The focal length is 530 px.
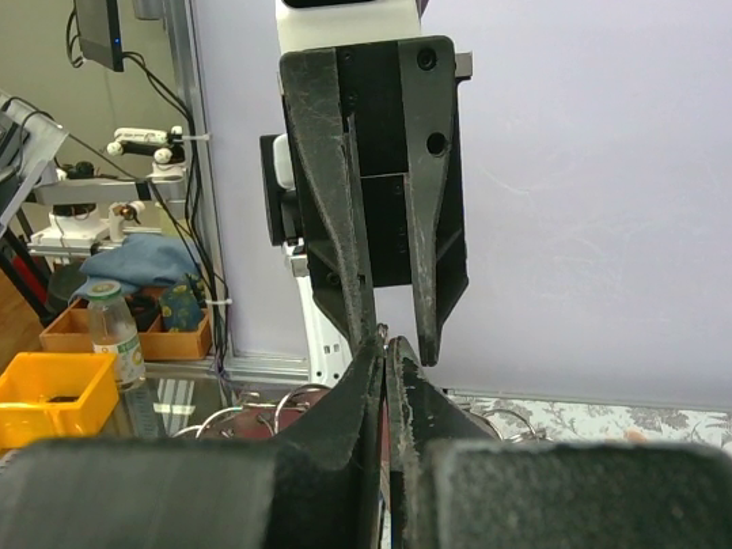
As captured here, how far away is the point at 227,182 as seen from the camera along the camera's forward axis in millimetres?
798

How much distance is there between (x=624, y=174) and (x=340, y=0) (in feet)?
2.099

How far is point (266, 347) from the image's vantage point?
0.915m

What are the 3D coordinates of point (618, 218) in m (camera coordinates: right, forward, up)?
(0.366, 0.752, 0.082)

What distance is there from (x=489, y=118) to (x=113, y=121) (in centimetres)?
209.4

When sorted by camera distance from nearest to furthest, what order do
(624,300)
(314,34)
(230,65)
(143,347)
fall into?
1. (314,34)
2. (230,65)
3. (624,300)
4. (143,347)

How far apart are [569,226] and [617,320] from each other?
180 millimetres

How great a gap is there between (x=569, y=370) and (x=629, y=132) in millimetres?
387

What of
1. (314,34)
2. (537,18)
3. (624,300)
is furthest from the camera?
(624,300)

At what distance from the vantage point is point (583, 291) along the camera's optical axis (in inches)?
31.68

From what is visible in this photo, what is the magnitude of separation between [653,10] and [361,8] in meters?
0.606

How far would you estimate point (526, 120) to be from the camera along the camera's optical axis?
715 millimetres

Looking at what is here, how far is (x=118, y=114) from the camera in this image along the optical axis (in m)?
2.321

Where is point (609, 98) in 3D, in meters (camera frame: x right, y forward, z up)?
(0.322, 0.689, 0.233)

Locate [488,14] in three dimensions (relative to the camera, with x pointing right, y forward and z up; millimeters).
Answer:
(156, 670, 331)

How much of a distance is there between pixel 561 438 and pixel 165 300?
0.696 m

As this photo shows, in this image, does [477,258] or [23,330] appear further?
[23,330]

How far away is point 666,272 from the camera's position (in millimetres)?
775

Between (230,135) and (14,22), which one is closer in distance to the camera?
(230,135)

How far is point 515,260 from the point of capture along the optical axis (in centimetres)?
80.0

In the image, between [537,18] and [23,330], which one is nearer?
[537,18]

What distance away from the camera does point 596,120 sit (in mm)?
702

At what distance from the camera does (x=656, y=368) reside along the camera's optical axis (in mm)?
844
